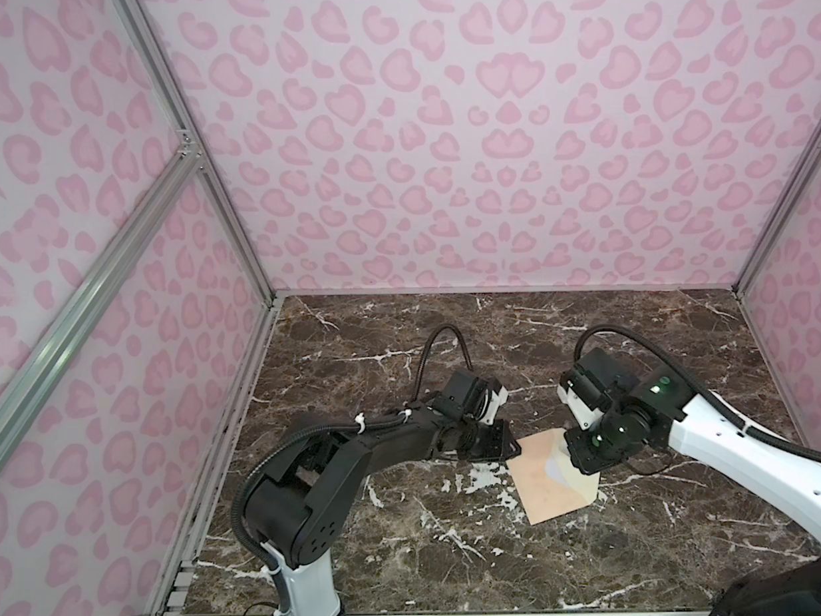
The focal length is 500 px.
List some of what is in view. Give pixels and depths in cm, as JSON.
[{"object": "aluminium frame diagonal bar", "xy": [167, 186], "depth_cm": 85.4}]
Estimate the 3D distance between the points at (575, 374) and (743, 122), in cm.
66.7
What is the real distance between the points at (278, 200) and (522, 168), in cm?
52.7
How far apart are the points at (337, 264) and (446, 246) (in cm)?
27.3
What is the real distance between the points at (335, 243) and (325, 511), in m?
0.804
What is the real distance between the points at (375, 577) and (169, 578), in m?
0.370
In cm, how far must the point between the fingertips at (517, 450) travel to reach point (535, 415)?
11.4
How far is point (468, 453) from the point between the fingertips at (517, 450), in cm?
13.7
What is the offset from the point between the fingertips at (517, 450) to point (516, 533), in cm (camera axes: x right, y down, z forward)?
-0.5, 13.1, -5.5
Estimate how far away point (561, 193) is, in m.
1.073
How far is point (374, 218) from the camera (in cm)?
111.2
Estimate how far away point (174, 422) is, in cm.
92.3
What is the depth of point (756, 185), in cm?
105.7
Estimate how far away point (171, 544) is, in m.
0.900
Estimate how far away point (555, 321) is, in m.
1.170
